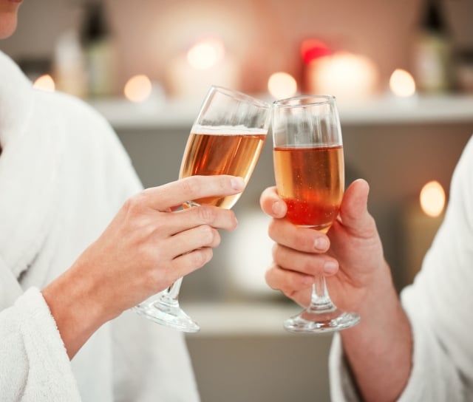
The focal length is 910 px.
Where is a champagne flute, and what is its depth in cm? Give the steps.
Location: (213, 154)
Opposite edges: (162, 323), (240, 92)
Span in pixels = √((240 − 162)² + (323 − 92)²) = 244 px
True span ≈ 19.3 cm
Depth = focal length × true span / span in pixels = 910 × 19.3 / 244 = 72.0 cm
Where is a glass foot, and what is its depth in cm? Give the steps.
Location: (321, 321)
Opposite edges: (284, 324), (359, 318)
Span in pixels = √((359 − 284)² + (324 − 318)²) = 75 px
True span ≈ 6.4 cm
Depth = focal length × true span / span in pixels = 910 × 6.4 / 75 = 77.7 cm
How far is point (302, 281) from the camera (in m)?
0.82
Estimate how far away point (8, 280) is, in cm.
79.7
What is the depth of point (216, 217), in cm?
70.4
